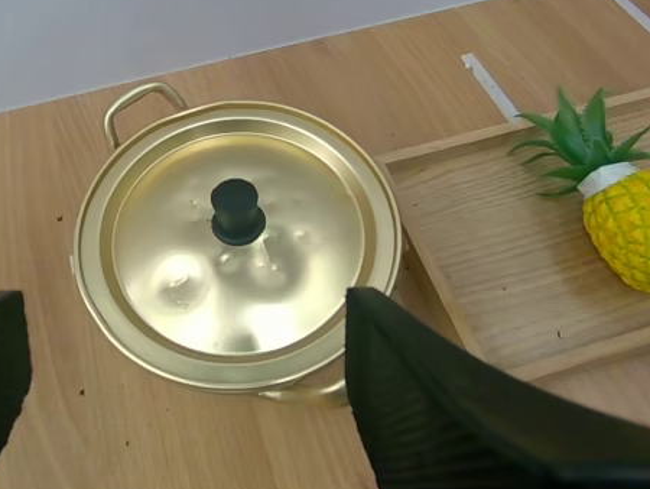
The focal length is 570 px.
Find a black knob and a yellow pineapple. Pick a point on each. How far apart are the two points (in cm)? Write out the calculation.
Black knob: pixel (236, 210), depth ≈ 27.3 cm
Yellow pineapple: pixel (633, 216), depth ≈ 30.8 cm
Difference in the image plane ≈ 21.8 cm
Depth difference = 30.8 − 27.3 = 3.5 cm
Distance = √(difference in the image plane² + depth difference²) = √(21.8² + 3.5²) = 22.1 cm
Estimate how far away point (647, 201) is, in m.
0.306
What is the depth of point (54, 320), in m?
0.350
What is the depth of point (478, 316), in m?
0.329
